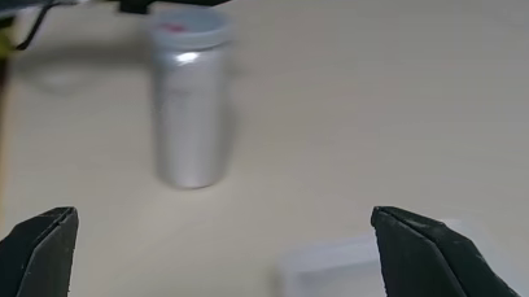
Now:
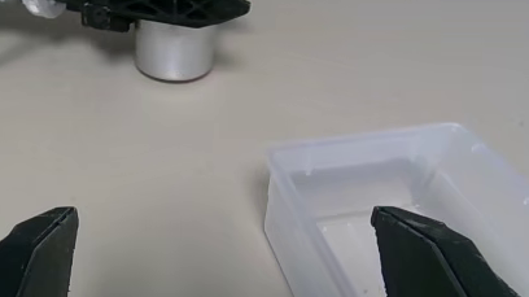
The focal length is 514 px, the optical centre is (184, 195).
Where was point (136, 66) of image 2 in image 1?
[159, 169]
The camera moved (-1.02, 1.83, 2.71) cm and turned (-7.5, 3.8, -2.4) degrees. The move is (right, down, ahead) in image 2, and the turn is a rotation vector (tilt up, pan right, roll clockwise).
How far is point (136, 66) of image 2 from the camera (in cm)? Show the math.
In image 1: (159, 169)
Lens distortion: small
With the camera's turn undone = (159, 169) rotated by (7.5, -3.8, 2.4) degrees = (127, 99)
Parallax in y = 99 − 66 = 33 px
Pixels from centre = 99 − 195 = -96 px
Depth = (focal length × move down − pixels from centre × move ahead) ÷ parallax = (514 × 1.83 − (-96) × 2.71) ÷ 33 = (940.62 − (-260.16)) ÷ 33 = 1200.78 ÷ 33 = 36.4 cm
